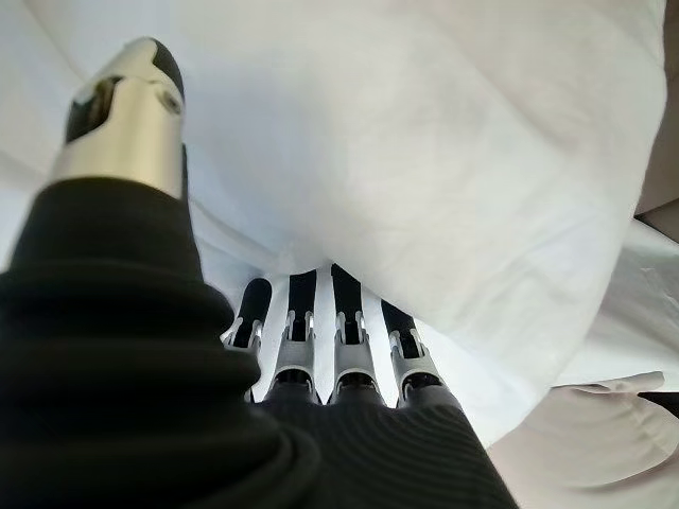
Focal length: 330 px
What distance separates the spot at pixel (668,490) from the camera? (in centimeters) Its depth is about 40.7 cm.
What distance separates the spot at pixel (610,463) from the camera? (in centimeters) Its depth is about 41.4 cm.
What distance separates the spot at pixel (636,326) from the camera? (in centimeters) Its depth is about 33.9 cm.
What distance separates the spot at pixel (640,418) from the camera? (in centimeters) Its depth is about 41.9 cm.
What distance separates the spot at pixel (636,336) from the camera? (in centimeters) Its depth is about 33.5 cm.
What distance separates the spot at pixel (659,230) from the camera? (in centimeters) Its depth is about 38.0 cm.
